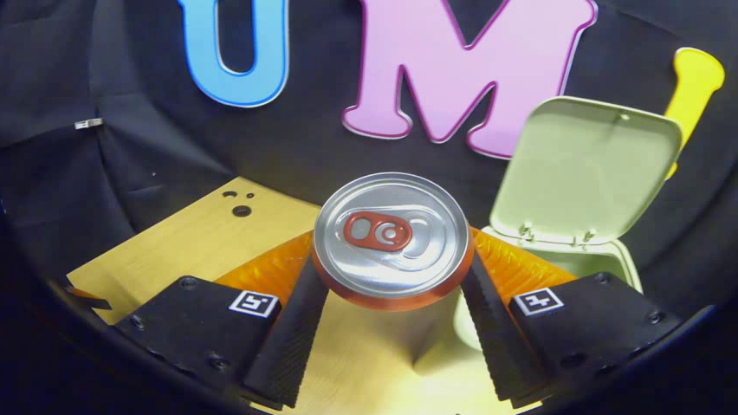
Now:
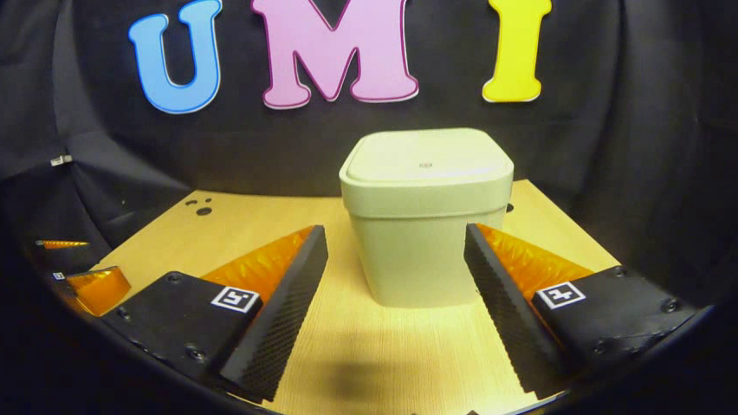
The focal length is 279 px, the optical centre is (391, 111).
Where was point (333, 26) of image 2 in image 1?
[468, 41]
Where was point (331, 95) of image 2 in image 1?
[439, 136]
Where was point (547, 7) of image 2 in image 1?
[720, 81]
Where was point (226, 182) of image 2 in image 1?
[275, 184]
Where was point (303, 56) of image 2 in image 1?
[413, 75]
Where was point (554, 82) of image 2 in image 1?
[688, 163]
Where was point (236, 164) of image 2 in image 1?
[292, 173]
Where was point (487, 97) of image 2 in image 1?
hidden
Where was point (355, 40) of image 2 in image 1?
[496, 70]
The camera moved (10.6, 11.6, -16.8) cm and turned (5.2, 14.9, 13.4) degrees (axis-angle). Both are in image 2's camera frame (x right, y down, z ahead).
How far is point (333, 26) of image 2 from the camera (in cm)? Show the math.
Match in image 1: (468, 41)
Lens distortion: too large to triangulate
Depth ≈ 54.5 cm
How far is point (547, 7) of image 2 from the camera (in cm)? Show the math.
Match in image 1: (720, 81)
Lens distortion: too large to triangulate
Depth ≈ 52.3 cm
